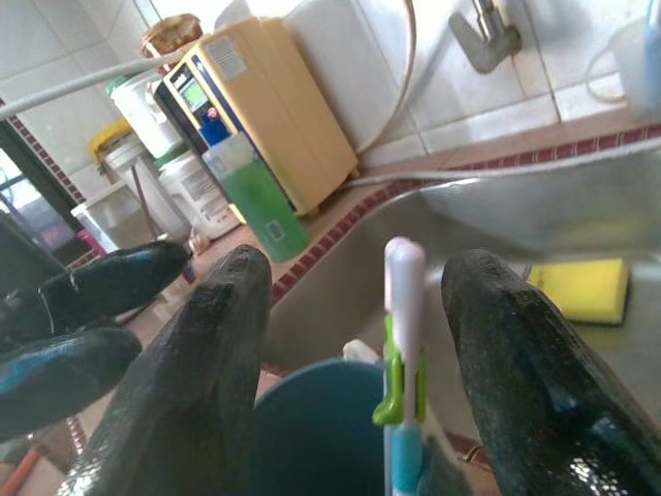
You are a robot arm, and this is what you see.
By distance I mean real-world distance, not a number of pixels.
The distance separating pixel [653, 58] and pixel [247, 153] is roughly 16 inches.
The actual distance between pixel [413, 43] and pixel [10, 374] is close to 19 inches.
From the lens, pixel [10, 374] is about 5 inches away.
